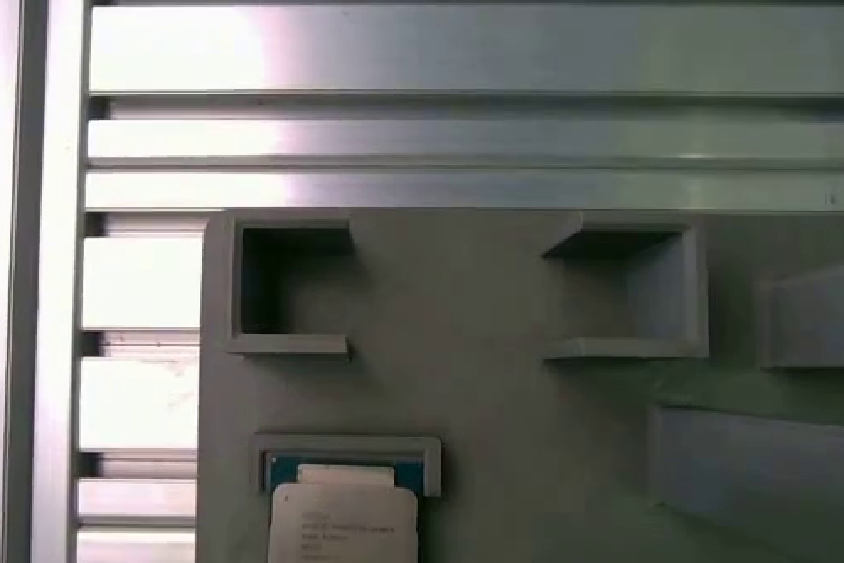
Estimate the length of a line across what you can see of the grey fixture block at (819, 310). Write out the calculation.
Physical size ≈ 2.7 cm
Endpoints: (819, 270), (819, 366)
Size in pixels = 366 − 270 = 96 px
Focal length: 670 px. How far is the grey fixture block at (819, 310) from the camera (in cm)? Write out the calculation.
Depth = focal length × physical size / size in pixels = 670 × 2.7 / 96 = 18.8 cm
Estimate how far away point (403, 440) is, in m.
0.199
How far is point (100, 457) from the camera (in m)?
0.221
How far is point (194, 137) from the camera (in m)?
0.225
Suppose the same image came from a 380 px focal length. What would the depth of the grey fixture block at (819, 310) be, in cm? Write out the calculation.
Depth = focal length × physical size / size in pixels = 380 × 2.7 / 96 = 10.7 cm
